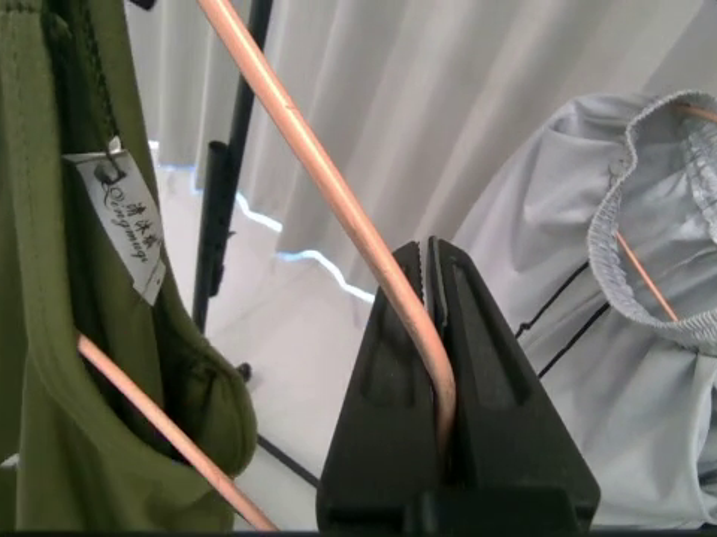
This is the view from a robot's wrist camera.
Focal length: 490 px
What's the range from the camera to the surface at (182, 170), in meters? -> 1.743 meters
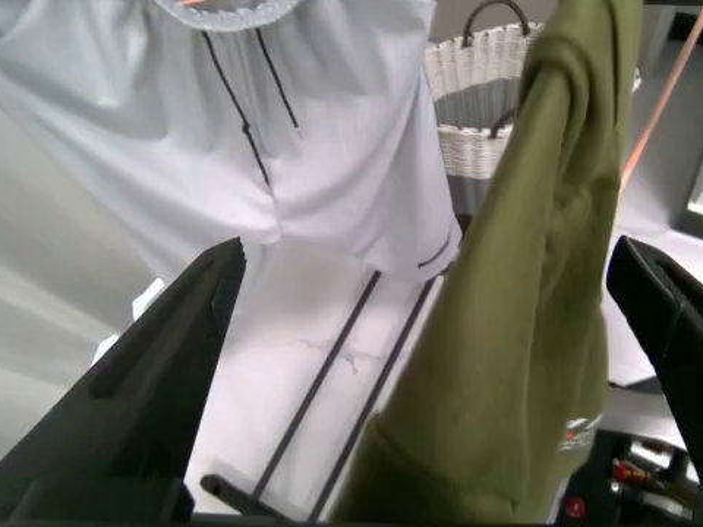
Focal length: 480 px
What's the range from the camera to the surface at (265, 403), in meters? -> 1.195 meters
